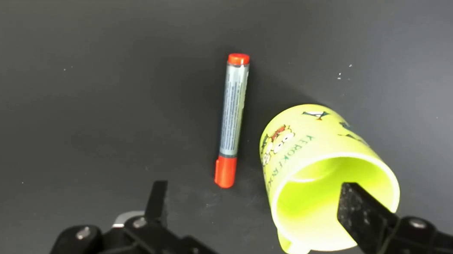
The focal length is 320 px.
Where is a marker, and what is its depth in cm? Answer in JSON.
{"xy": [238, 59], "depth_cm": 25.5}
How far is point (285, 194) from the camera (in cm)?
29.2
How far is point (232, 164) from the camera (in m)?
0.303
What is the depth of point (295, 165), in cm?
21.4
